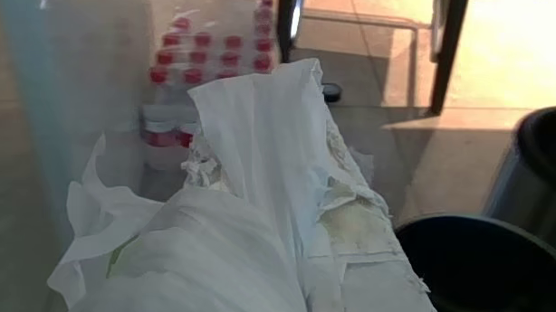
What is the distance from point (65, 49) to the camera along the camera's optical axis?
2.022 ft

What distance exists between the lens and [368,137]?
1.275 meters

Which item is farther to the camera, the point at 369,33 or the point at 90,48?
the point at 369,33

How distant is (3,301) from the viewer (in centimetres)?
88.8

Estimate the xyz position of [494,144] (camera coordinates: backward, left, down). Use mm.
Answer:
(-1275, -446, -26)

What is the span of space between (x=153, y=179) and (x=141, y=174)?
0.031 m

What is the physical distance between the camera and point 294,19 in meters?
1.351

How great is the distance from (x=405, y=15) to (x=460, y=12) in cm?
55.3

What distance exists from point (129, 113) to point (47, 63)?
39.5 centimetres

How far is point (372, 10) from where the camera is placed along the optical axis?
69.89 inches

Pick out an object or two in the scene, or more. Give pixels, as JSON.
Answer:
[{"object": "trash bag", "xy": [179, 280]}]

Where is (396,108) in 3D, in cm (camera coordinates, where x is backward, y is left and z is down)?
(-136.3, -26.2, -10.8)

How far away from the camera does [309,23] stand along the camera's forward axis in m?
1.692

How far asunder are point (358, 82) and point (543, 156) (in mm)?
732

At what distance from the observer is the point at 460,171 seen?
120.0 centimetres

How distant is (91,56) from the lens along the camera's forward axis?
0.720 metres

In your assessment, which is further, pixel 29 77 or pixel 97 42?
pixel 97 42
